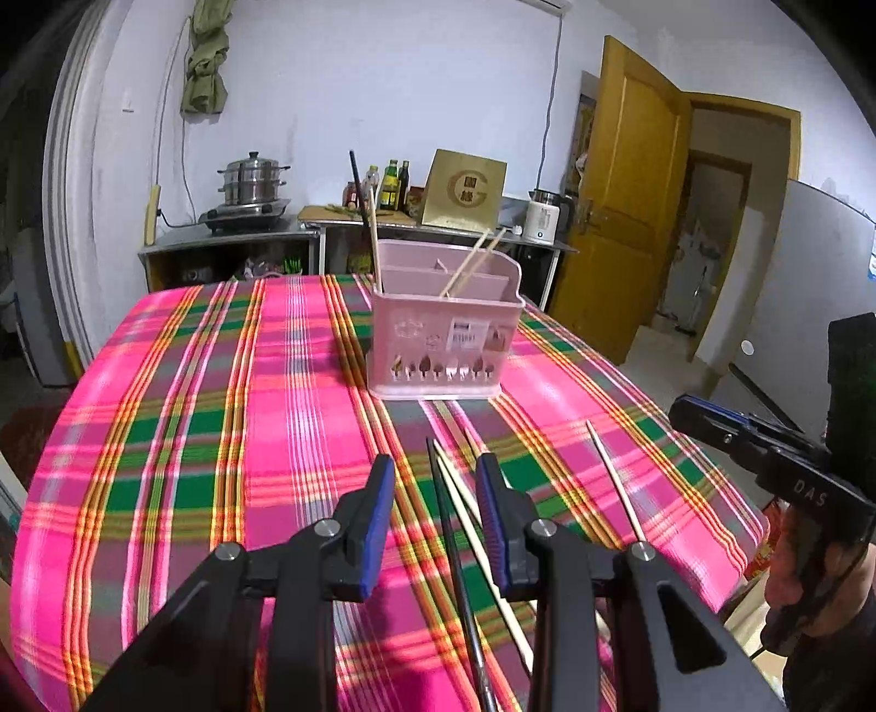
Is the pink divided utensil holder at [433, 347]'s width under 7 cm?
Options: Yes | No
No
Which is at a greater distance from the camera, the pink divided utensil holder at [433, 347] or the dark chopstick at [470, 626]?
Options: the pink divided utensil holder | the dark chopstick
the pink divided utensil holder
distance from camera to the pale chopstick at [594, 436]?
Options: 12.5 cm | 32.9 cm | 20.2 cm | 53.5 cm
32.9 cm
